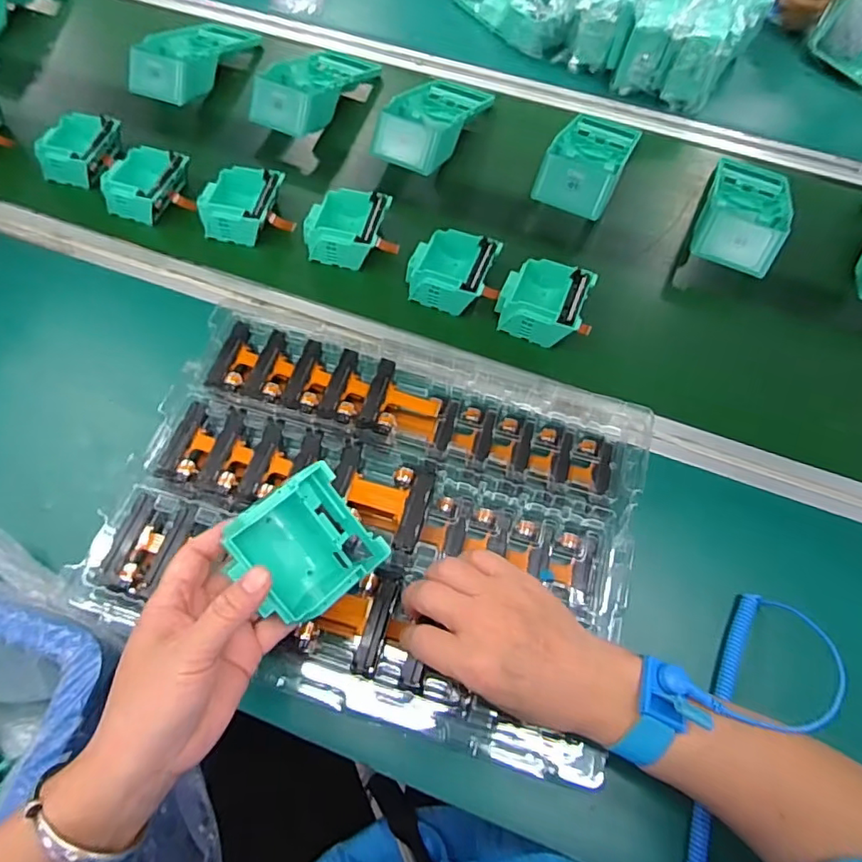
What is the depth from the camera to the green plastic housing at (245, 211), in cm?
58.4
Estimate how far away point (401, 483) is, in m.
0.41
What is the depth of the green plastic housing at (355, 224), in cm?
57.2
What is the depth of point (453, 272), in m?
0.53
